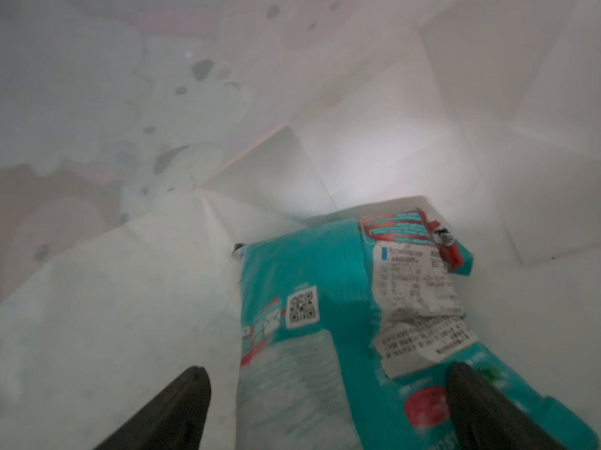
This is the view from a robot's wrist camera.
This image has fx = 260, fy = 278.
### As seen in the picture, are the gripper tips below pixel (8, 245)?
yes

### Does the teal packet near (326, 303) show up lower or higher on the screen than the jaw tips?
higher

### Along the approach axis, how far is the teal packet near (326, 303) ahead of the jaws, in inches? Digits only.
1.0

